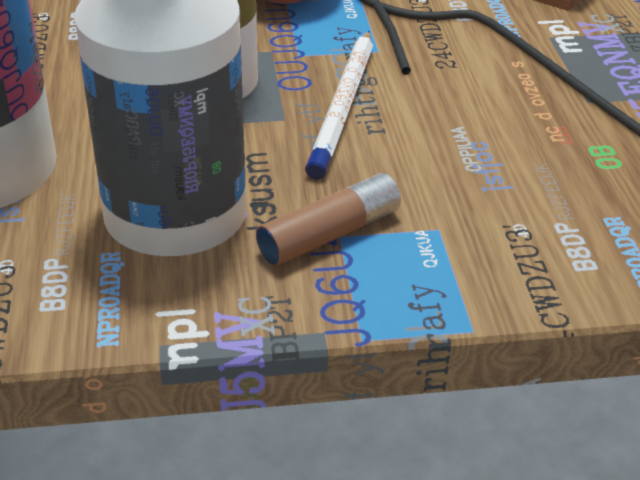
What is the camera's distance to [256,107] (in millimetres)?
545

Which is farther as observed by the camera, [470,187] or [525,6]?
[525,6]

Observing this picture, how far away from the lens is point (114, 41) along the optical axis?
0.393 meters

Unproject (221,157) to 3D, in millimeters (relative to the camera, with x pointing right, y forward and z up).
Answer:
(-40, 434, 33)

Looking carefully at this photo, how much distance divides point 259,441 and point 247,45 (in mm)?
1019

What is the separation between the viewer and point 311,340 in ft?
1.366

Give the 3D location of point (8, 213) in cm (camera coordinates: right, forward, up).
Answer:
(-13.8, 47.5, 1.2)

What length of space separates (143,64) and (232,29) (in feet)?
0.125

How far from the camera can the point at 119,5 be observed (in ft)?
1.285

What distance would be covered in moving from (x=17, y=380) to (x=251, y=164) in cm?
16.0

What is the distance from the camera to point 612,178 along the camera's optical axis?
50.2cm

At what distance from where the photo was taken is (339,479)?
56.46 inches

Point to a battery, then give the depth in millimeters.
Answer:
(327, 219), 450 millimeters

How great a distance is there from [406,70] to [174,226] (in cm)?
18.9

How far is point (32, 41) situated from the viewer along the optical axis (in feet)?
1.508

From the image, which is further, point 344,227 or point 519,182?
point 519,182

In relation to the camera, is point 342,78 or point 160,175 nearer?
point 160,175

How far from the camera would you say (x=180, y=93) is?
1.328 feet
